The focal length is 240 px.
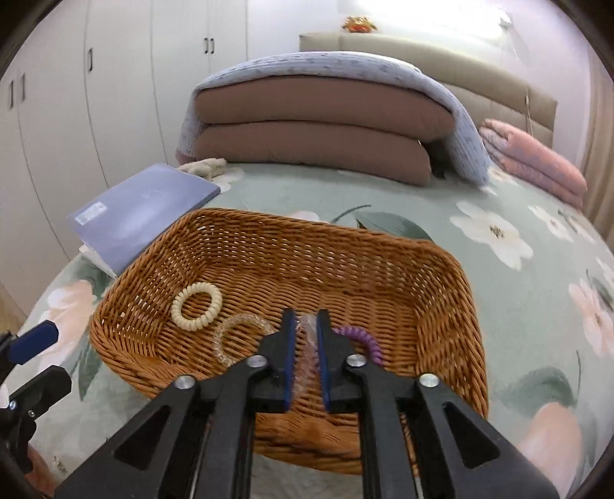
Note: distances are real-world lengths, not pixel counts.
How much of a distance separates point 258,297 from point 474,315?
18.8cm

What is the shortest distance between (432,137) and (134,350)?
618mm

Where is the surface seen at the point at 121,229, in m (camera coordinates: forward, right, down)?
(0.273, -0.278, -0.039)

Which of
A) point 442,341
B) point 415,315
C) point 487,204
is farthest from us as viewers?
point 487,204

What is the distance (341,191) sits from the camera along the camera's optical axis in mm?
423

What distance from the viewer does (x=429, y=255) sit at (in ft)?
0.641

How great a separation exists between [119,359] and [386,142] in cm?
54.2

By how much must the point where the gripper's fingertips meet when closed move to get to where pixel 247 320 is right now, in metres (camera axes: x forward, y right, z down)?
(0.054, -0.049, 0.017)

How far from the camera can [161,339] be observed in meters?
0.178

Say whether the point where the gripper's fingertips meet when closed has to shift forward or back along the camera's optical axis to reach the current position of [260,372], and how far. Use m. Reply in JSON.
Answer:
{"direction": "back", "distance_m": 0.057}

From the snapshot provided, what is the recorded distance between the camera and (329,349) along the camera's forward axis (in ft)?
0.288

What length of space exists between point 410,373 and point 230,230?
21.9 centimetres

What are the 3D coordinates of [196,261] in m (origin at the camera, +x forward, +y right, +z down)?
(0.243, -0.122, 0.006)

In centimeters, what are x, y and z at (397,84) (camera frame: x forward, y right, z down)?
(37.4, 19.3, -36.1)

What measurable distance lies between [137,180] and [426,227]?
1.749 ft

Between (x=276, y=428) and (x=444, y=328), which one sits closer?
(x=276, y=428)

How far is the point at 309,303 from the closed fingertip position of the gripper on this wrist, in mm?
87

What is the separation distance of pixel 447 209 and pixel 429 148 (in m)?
0.234

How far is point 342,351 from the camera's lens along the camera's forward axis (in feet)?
0.284

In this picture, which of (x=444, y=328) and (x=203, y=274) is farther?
(x=203, y=274)

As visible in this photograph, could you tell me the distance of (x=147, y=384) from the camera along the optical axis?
101 millimetres

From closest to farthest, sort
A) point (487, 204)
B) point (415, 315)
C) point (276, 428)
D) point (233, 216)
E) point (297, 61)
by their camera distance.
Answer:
1. point (276, 428)
2. point (415, 315)
3. point (233, 216)
4. point (297, 61)
5. point (487, 204)

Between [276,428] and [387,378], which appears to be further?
[276,428]

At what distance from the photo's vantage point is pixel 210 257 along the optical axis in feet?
0.831

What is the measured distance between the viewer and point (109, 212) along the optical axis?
28.3 cm

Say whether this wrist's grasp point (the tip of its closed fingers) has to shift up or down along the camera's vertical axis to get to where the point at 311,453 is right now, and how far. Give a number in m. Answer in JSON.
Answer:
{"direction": "down", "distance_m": 0.057}

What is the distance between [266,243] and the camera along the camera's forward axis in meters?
0.234
